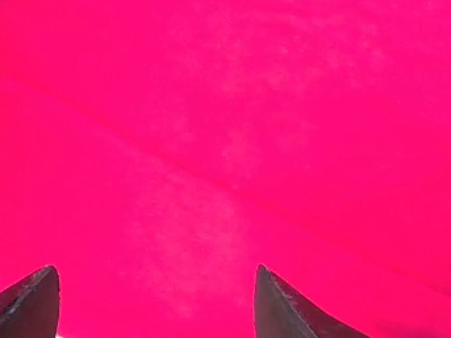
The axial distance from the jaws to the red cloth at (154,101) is 145 millimeters.
